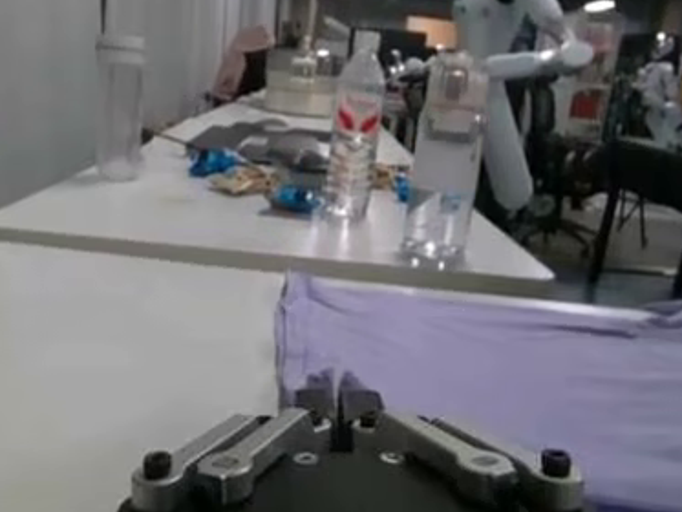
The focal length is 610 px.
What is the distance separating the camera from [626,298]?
3091mm

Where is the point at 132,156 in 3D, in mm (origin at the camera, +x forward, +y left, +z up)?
(840, 298, 142)

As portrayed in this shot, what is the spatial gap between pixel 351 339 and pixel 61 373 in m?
0.19

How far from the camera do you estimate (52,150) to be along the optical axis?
2.40m

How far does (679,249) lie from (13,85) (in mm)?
3993

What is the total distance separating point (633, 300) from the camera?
10.075 ft

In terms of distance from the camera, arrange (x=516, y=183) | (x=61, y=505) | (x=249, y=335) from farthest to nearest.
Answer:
(x=516, y=183), (x=249, y=335), (x=61, y=505)

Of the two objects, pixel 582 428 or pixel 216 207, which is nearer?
pixel 582 428

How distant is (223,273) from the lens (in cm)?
51.8

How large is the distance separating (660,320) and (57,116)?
2446 mm

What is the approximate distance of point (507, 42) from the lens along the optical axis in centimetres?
212.6

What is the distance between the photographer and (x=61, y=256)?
0.51 m

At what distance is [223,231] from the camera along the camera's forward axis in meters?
0.65

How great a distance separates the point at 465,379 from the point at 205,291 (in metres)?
0.21

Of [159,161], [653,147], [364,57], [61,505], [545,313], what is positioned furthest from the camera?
[653,147]

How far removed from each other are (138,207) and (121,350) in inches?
14.68

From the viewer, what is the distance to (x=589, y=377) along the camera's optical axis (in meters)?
0.42

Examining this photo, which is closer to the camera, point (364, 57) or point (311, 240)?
point (311, 240)

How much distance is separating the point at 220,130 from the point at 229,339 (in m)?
1.02

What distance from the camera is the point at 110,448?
0.28 m

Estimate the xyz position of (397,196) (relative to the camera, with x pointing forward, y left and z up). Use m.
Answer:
(0.928, -0.085, 0.090)

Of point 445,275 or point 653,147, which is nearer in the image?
point 445,275

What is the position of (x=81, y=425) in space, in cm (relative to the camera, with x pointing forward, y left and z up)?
(29.2, 12.9, -8.4)
